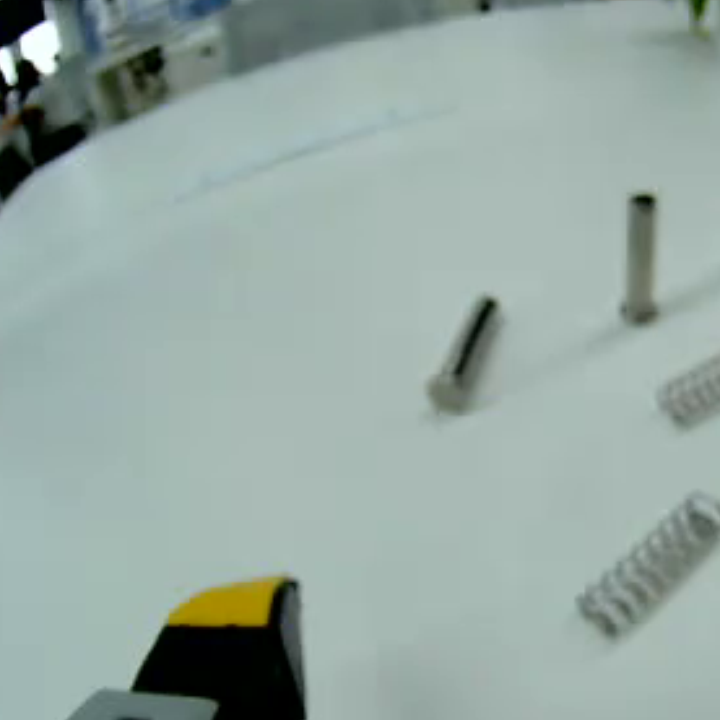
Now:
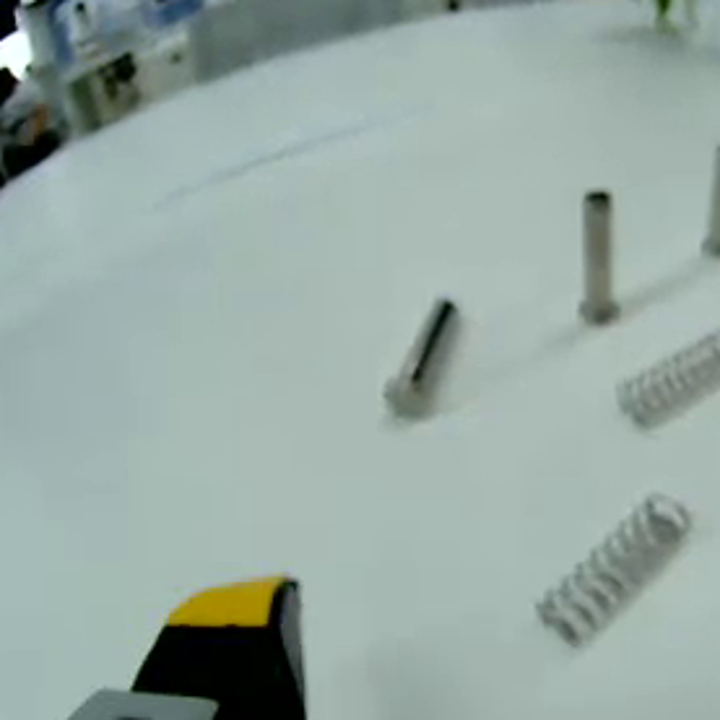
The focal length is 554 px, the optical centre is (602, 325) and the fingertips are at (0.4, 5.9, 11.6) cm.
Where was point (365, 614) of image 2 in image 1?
[389, 610]
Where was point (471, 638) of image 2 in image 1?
[506, 632]
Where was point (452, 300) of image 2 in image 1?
[494, 298]
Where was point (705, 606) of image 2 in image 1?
out of view
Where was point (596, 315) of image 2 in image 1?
[636, 316]
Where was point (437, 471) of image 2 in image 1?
[476, 467]
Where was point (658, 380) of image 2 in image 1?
[698, 383]
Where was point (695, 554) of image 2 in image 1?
out of view
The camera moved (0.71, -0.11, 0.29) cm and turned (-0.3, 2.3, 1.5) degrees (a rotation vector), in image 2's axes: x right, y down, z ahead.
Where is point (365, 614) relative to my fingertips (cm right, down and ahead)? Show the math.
In image 1: (389, 610)
Lens distortion: too large to triangulate
Estimated depth ≈ 13.8 cm
Right of the camera ≈ -7.1 cm
Down from the camera ≈ 8.6 cm
Offset = (right, down, depth) − fingertips = (-7.1, 8.6, 13.8) − (0.4, 5.9, 11.6) = (-7.5, 2.7, 2.2) cm
Between the fingers? no
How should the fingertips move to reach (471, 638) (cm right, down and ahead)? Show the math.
In image 1: (506, 632)
Lens distortion: too large to triangulate
Estimated depth ≈ 13.6 cm
Right of the camera ≈ -3.7 cm
Down from the camera ≈ 8.9 cm
Offset = (right, down, depth) − fingertips = (-3.7, 8.9, 13.6) − (0.4, 5.9, 11.6) = (-4.1, 3.0, 2.0) cm
Between the fingers? no
